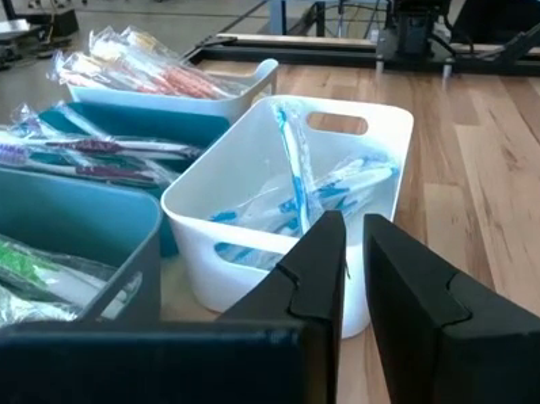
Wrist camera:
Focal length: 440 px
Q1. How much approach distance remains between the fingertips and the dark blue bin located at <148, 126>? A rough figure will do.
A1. 31 cm

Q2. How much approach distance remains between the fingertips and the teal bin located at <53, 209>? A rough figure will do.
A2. 17 cm

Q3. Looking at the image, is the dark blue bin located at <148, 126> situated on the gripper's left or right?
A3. left

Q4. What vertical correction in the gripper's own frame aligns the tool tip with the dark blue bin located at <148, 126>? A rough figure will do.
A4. 6 cm down

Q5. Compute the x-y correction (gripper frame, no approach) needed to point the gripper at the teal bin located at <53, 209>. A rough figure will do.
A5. 19 cm left, 8 cm down

